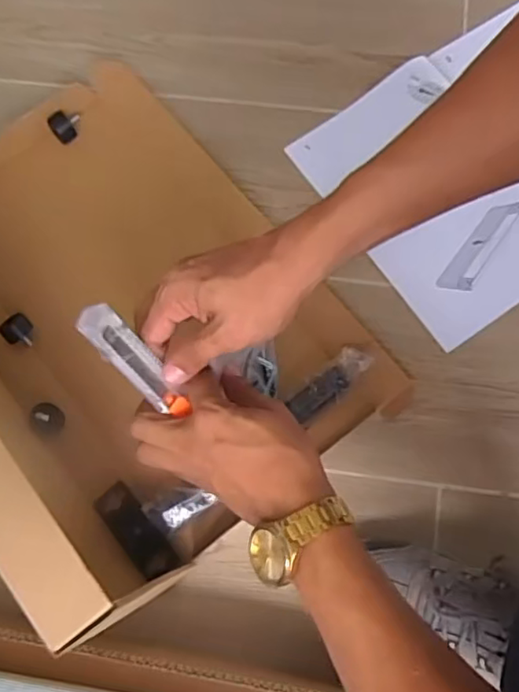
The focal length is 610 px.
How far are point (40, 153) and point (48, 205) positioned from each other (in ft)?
0.20

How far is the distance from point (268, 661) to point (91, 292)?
0.41 meters

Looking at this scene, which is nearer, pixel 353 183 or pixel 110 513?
pixel 353 183

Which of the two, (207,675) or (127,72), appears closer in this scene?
(207,675)

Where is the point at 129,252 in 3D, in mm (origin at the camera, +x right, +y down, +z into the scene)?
(-139, -98, 660)

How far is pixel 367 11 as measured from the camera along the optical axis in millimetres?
761

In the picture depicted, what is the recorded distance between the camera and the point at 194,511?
54.6cm

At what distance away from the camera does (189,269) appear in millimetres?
391

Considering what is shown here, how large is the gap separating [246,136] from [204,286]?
14.87 inches

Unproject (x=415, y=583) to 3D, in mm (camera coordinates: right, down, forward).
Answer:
(129, 197, 496)

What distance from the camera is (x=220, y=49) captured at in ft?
2.40

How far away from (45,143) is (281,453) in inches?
18.72

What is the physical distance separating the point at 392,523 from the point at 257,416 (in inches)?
9.48

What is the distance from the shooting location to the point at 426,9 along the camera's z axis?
0.76 meters

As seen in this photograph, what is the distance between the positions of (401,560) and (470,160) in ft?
1.09

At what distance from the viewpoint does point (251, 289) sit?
37.6cm

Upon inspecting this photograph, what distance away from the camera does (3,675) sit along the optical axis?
1.574 feet

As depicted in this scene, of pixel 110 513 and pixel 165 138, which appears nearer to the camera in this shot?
pixel 110 513

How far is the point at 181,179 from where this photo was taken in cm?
66.9

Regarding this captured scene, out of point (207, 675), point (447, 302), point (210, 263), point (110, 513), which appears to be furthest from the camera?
point (447, 302)

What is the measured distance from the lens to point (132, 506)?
0.56m

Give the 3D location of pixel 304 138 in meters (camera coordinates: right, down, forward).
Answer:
(0.049, -0.224, 0.694)

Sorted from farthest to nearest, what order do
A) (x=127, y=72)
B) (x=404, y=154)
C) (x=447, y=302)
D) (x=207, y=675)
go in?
(x=127, y=72) → (x=447, y=302) → (x=207, y=675) → (x=404, y=154)
